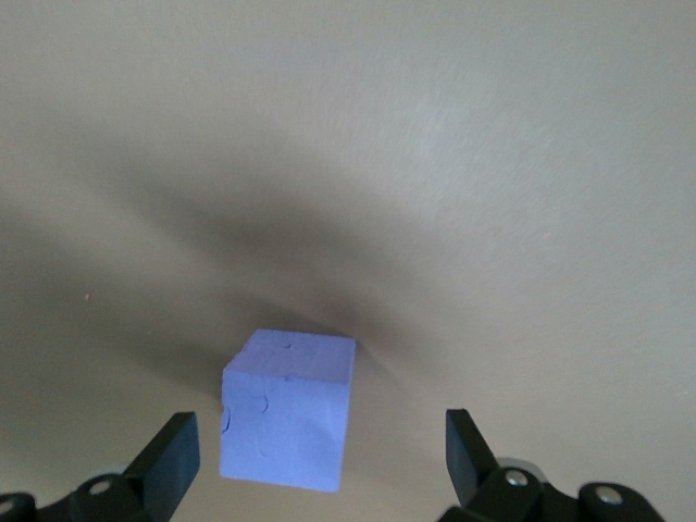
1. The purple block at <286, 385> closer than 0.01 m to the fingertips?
No
